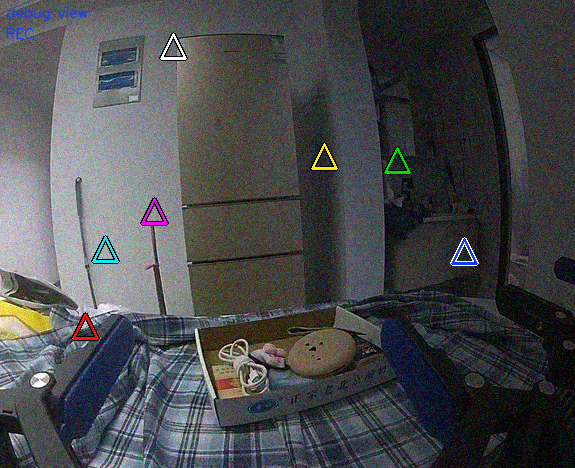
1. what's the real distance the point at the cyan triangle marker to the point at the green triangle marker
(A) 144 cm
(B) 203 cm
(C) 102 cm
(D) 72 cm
(B)
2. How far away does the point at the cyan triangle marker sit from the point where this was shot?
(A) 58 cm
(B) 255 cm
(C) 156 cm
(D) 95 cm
(C)
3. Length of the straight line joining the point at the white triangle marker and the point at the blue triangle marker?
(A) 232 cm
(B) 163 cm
(A)
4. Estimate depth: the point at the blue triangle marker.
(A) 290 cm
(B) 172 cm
(B)
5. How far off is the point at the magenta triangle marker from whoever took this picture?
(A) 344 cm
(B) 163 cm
(B)
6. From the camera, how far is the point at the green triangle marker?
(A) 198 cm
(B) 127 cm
(A)
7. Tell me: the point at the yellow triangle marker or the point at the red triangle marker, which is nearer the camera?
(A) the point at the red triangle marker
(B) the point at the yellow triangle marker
(A)
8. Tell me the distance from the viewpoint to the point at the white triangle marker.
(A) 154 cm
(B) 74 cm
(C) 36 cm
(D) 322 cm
(A)
